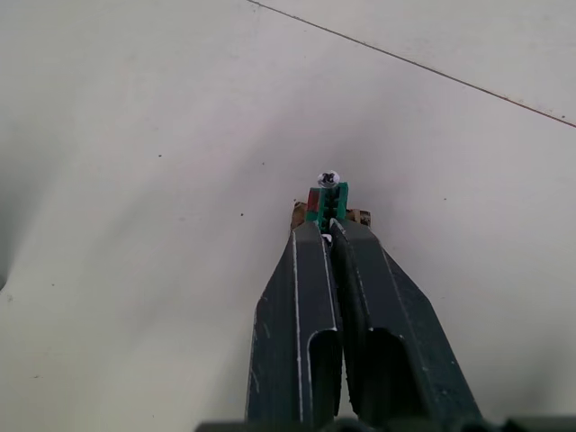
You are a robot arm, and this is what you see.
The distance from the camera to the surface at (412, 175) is 0.124 m.
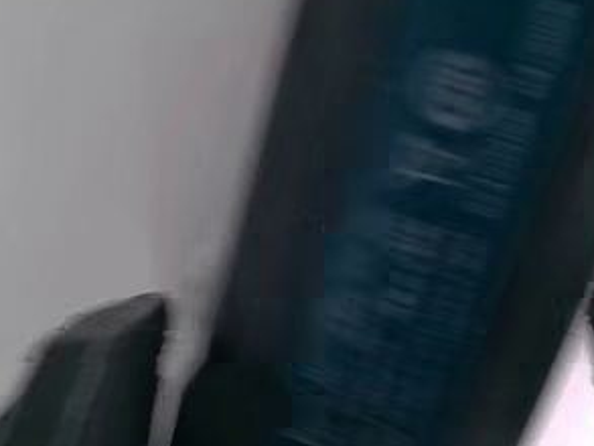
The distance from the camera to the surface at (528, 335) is 0.076 m.
